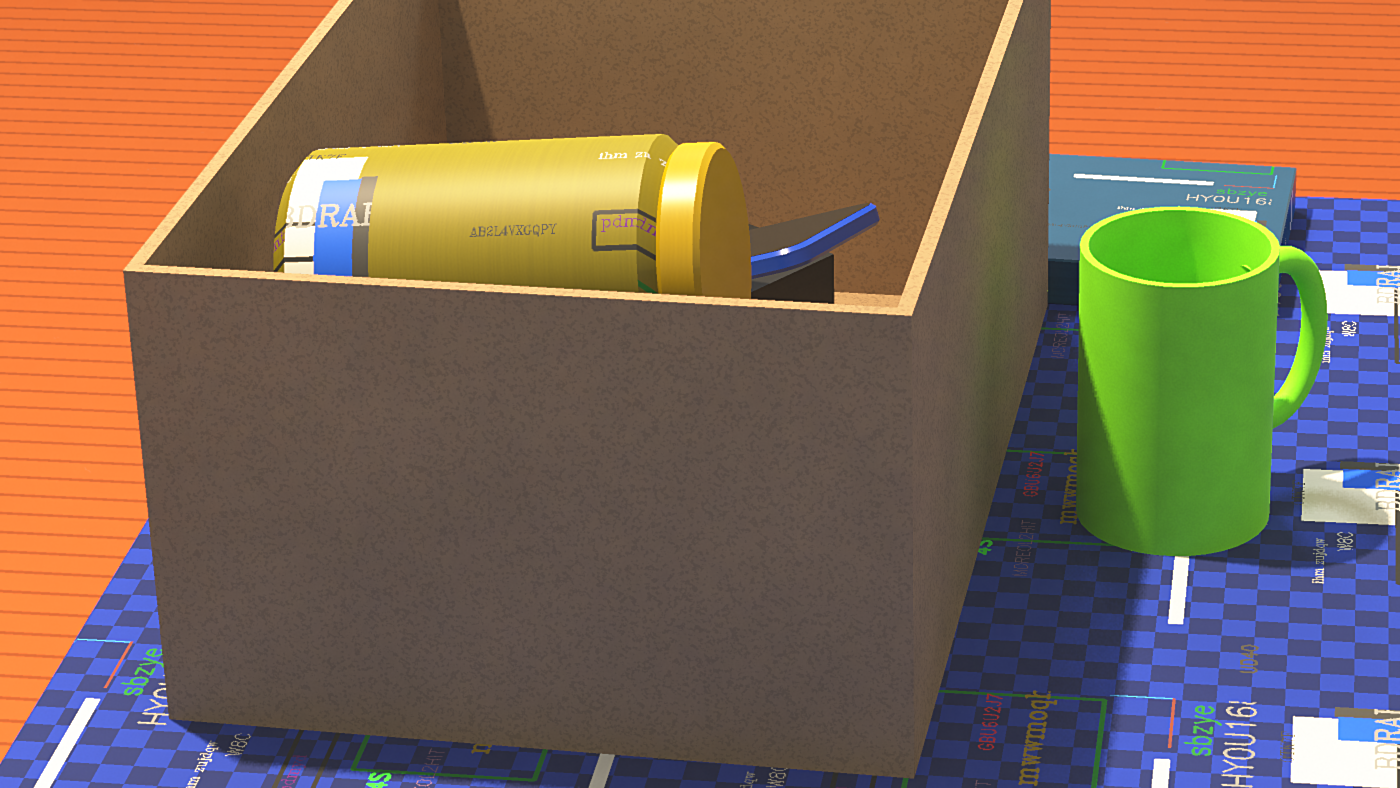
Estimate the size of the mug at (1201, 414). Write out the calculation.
Actual size ≈ 12.8 cm
Endpoints: (1199, 554), (1204, 209)
Apparent size = √((1204 - 1199)² + (554 - 209)²) = 345 px
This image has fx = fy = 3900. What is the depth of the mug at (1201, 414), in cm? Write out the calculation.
Distance from the camera = focal length · actual size / apparent size = 3900 · 12.8 / 345 = 144.7 cm
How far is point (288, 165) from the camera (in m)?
1.428
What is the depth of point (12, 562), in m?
2.924
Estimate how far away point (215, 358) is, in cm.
128.1
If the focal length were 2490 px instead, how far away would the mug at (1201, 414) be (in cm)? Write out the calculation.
Distance from the camera = focal length · actual size / apparent size = 2490 · 12.8 / 345 = 92.4 cm
